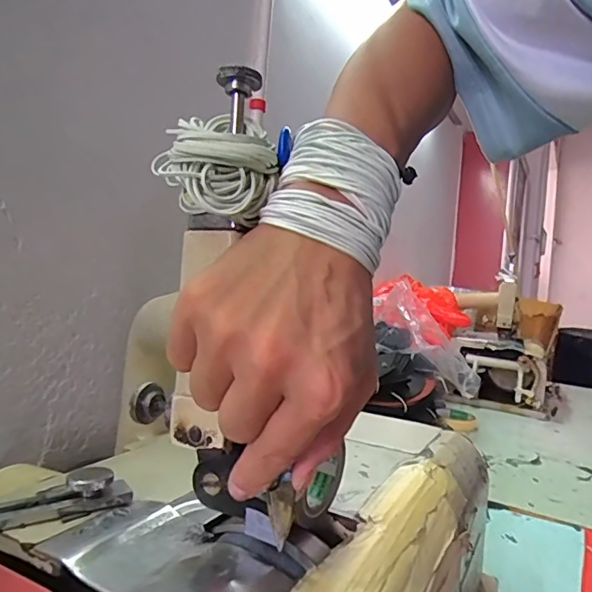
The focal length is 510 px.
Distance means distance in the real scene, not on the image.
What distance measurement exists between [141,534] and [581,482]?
2.385 feet

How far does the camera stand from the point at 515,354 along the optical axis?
1165 millimetres

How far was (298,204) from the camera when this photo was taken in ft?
0.749

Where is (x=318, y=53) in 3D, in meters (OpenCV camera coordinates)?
(0.042, -0.450, 0.937)

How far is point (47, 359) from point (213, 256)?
0.349 metres

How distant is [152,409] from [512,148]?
0.269m

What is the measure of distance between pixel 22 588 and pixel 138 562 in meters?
0.051

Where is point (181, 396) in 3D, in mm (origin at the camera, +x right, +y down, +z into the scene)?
(-56, 50, 250)

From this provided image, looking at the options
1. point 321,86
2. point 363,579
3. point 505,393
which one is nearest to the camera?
point 363,579

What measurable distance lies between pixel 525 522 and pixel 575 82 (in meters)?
0.534

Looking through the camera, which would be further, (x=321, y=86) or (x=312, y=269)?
(x=321, y=86)

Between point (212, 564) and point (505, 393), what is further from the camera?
point (505, 393)

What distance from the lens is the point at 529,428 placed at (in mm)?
1030

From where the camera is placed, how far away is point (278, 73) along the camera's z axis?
2.780 ft

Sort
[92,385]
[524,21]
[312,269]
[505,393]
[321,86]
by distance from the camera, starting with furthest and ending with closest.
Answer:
[505,393], [321,86], [92,385], [524,21], [312,269]

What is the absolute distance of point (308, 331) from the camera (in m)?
0.197

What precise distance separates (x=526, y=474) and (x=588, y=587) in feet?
0.978

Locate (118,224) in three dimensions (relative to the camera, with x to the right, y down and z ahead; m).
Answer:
(-0.184, -0.074, 0.525)

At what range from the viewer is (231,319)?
0.194 meters

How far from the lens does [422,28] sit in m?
0.302

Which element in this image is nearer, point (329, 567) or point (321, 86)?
point (329, 567)

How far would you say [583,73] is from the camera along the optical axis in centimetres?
26.5

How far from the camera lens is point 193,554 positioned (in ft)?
0.796
